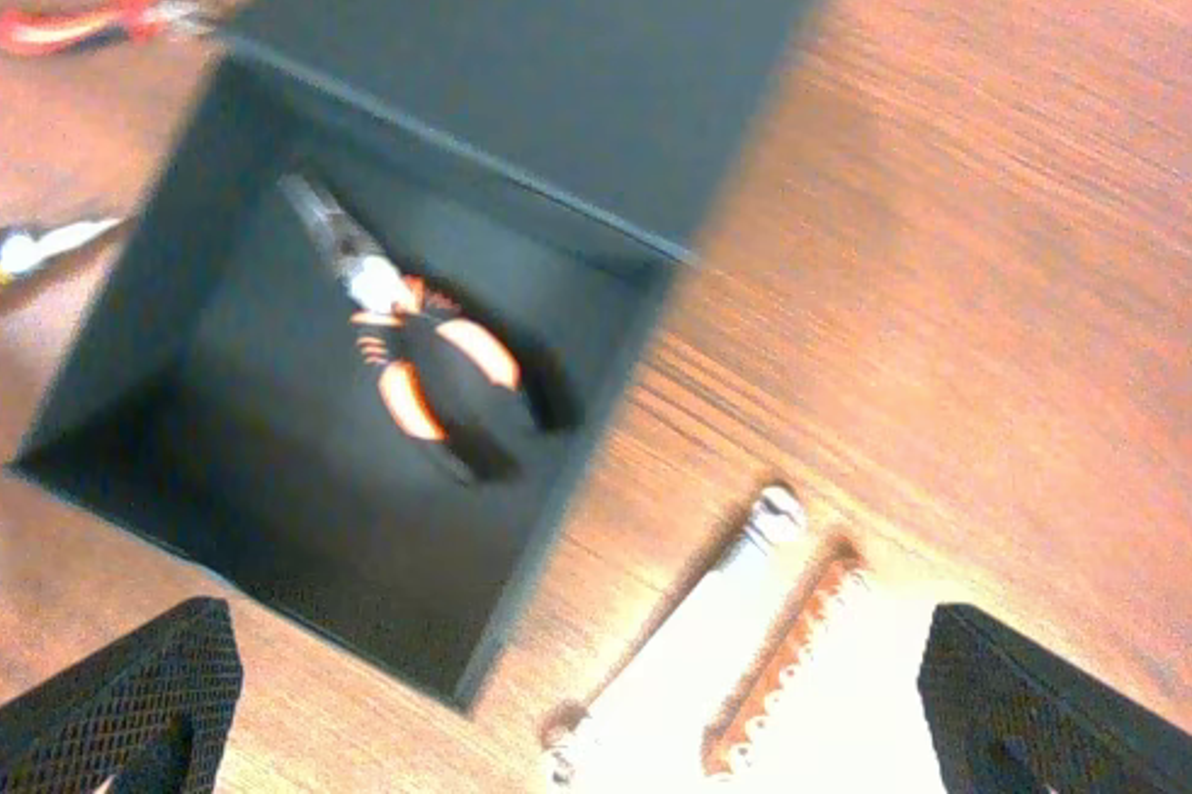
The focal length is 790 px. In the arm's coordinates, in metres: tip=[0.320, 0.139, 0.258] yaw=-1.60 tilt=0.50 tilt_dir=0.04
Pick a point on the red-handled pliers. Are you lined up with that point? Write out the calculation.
Red-handled pliers: at (151, 13)
Where the gripper would land: (601, 474)
Offset right in the image ≈ -0.221 m
Offset up in the image ≈ 0.221 m
Image right, in the arm's axes = (cos(yaw), sin(yaw)) = (cos(-1.60), sin(-1.60)) = (-0.029, -1.000)
Image up, in the arm's axes = (-sin(yaw), cos(yaw)) = (1.000, -0.029)
Move = offset right × image right + offset up × image up = -0.221 × (-0.029, -1.000) + 0.221 × (1.000, -0.029) = (0.227, 0.215) m
New position = tip + move = (0.320, 0.139) + (0.227, 0.215) = (0.547, 0.354) m
Distance to move = √(0.227² + 0.215²) = 0.313 m
Lined up (within 0.02 m)? 0.313 ≥ 0.02, so no
